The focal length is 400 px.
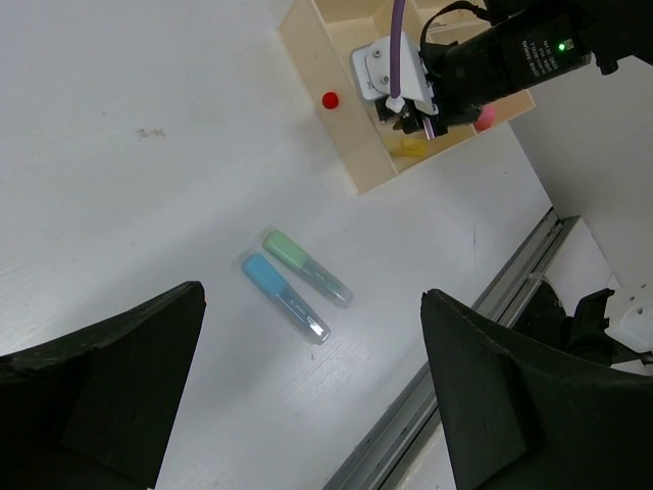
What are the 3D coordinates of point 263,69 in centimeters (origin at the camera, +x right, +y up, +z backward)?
(-7.2, 20.5, -45.8)

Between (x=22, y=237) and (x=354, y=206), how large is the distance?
1.073 ft

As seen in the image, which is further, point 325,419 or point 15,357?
point 325,419

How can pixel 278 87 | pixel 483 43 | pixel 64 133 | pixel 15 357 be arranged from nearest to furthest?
1. pixel 15 357
2. pixel 483 43
3. pixel 64 133
4. pixel 278 87

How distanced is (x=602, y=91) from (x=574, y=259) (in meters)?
0.280

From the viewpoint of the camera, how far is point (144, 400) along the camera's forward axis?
103mm

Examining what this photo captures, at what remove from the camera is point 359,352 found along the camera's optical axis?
17.82 inches

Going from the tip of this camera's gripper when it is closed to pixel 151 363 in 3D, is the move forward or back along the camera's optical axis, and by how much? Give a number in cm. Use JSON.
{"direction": "back", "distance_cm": 4.2}

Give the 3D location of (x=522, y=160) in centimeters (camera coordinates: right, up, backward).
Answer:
(34.4, 15.4, -69.8)

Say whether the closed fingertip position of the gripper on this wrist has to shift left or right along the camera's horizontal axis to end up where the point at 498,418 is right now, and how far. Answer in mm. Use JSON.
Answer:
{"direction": "right", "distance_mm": 41}

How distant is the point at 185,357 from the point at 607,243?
839 mm

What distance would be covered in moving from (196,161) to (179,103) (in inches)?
2.42

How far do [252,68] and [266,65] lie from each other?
20 mm

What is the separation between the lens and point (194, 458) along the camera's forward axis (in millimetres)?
345

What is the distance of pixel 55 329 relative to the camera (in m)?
0.312

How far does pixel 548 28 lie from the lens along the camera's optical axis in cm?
28.0

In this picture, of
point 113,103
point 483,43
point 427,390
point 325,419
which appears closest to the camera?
point 483,43

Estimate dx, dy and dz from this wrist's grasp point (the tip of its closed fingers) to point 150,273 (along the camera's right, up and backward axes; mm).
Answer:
(-151, -5, -206)

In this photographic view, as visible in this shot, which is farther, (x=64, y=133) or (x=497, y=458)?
(x=64, y=133)

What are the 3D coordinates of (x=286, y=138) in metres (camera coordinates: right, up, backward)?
(-0.046, 0.125, -0.455)

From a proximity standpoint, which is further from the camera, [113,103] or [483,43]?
[113,103]

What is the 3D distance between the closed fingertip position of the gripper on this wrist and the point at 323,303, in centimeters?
29.4

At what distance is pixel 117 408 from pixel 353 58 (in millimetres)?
280

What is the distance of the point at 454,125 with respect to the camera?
363 mm

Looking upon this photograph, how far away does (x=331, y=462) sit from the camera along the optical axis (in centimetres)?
41.0

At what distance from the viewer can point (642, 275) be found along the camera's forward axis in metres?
0.729

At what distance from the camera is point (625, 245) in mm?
722
